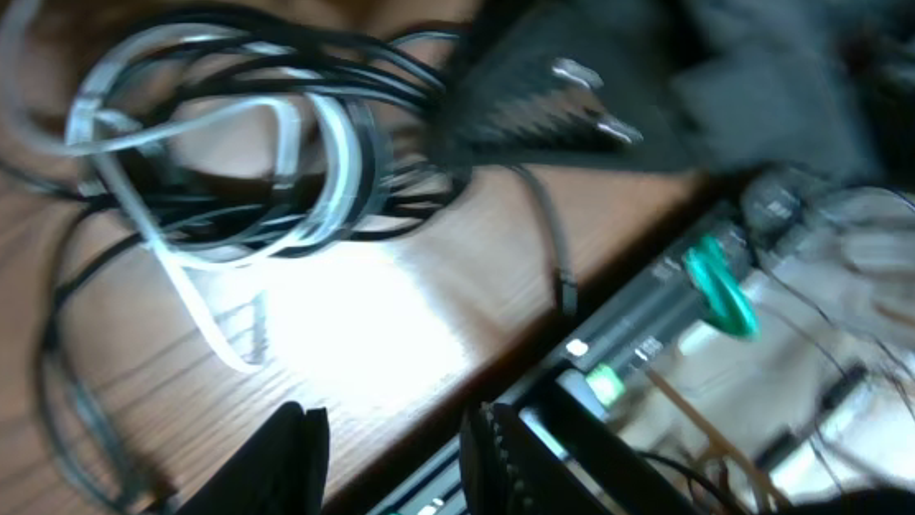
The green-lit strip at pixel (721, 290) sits 11.1 in from the gripper's fingertips.
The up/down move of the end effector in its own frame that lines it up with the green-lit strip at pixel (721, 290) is 3.4 in down.
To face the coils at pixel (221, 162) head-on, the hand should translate 2.8 in left and 0.2 in up.
